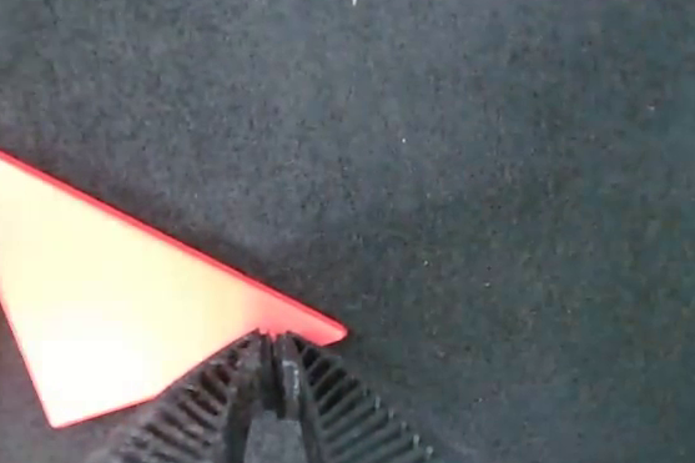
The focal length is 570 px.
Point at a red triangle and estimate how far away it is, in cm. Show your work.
Position in the image: (111, 311)
Edge pixels: (47, 417), (144, 225)
Size in pixels = √((144 − 47)² + (417 − 225)²) = 215 px
True size ≈ 4.9 cm
Depth = focal length × true size / size in pixels = 570 × 4.9 / 215 = 13.0 cm
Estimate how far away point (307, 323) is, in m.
0.12
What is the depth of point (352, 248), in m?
0.13
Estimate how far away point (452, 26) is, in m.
0.12
